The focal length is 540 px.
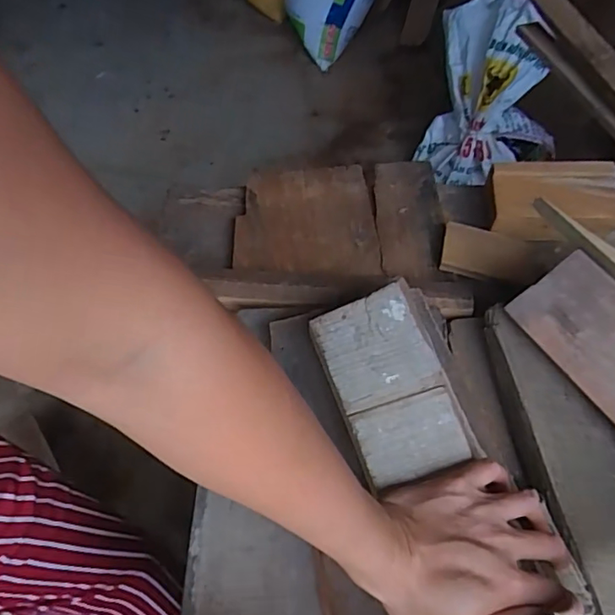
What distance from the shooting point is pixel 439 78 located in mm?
1798

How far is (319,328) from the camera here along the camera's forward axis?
46.1 centimetres

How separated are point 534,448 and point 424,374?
113 mm

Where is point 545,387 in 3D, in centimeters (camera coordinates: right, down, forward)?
(20.6, 6.9, 46.6)

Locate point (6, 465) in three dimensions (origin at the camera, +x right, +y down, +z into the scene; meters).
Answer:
(-0.274, 0.144, 0.500)

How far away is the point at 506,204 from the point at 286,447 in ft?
1.569

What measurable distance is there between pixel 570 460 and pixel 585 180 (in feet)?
1.099

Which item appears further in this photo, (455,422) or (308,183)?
(308,183)

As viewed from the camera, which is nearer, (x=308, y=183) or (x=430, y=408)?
(x=430, y=408)

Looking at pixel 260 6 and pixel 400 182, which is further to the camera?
pixel 260 6

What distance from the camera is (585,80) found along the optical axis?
2.256 feet

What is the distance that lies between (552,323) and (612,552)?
18.3 cm

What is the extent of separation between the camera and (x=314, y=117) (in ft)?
6.084

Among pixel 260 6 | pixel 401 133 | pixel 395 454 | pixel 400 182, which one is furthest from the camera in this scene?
pixel 260 6

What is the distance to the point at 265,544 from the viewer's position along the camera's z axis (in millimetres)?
429

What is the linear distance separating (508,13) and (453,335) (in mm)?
1161

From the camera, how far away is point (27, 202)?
0.473 ft

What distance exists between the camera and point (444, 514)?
13.84 inches

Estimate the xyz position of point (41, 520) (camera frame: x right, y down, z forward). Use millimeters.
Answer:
(-249, 200, 514)

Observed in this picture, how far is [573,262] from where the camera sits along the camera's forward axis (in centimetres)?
47.0

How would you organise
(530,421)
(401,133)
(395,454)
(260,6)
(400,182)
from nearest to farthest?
(395,454)
(530,421)
(400,182)
(401,133)
(260,6)

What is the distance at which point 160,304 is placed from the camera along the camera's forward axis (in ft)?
0.573

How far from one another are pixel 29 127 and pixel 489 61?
4.734 feet
